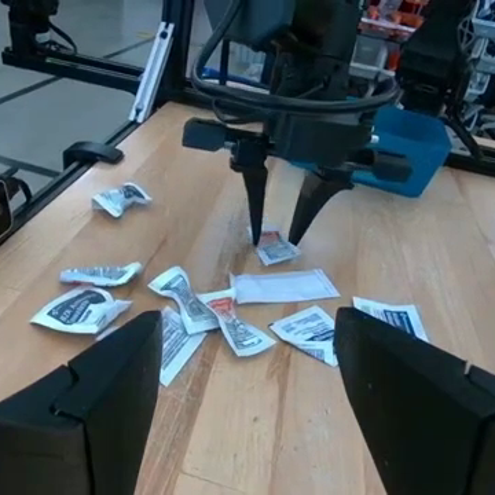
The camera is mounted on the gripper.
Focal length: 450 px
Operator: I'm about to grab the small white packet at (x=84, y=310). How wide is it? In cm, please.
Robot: 5.5
